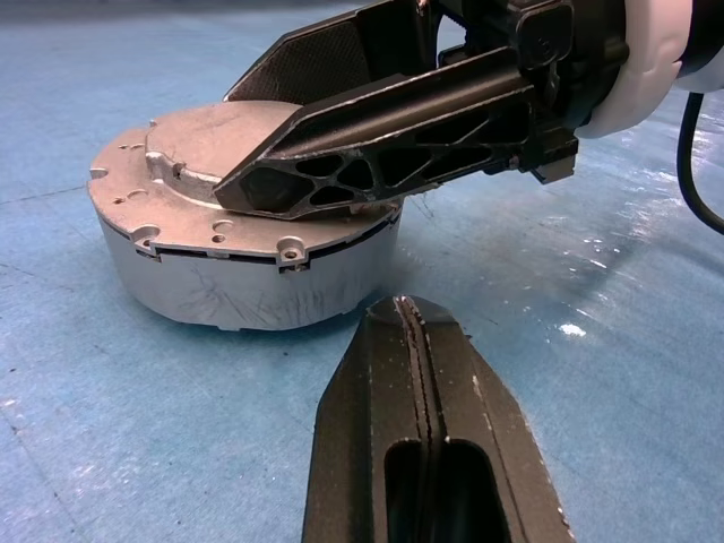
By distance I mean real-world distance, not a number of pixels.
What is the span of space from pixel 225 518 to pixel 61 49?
1.387 feet

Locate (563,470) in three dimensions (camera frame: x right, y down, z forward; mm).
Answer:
(49, 48, 107)

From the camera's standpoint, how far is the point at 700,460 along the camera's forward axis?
0.371 feet

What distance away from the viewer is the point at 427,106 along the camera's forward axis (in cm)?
9.6

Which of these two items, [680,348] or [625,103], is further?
[680,348]

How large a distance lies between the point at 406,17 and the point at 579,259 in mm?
114

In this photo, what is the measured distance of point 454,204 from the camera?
0.207 metres

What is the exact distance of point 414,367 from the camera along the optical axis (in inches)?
2.78

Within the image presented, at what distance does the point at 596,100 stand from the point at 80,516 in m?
0.154

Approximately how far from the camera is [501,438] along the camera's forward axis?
0.198 ft

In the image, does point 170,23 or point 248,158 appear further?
point 170,23

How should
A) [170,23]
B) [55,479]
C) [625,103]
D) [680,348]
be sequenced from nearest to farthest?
[55,479]
[625,103]
[680,348]
[170,23]

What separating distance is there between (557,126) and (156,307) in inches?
4.42

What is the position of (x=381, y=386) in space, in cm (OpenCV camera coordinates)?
(0.3, 1.7, 6.6)

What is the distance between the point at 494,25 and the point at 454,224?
0.314 feet

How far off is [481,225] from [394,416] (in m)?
0.147

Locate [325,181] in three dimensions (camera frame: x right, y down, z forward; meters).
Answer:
(-0.008, -0.021, 0.103)

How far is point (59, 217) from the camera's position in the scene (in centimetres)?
17.1

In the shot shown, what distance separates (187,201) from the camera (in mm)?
118

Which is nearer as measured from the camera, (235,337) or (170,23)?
(235,337)

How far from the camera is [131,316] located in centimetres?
13.3

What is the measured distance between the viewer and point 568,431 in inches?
4.57

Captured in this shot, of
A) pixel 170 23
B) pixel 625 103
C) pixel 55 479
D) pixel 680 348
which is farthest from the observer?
pixel 170 23
